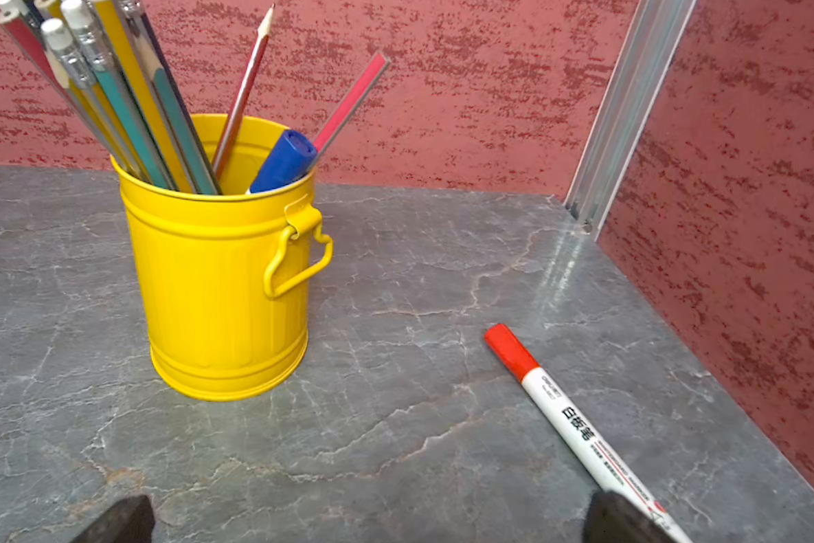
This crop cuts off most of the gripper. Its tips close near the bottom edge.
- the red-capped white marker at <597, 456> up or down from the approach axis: down
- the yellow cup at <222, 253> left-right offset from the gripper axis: left: 62 millimeters
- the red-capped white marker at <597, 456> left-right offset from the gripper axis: right: 117 millimeters
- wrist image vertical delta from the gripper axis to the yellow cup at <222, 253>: up: 1 millimeter
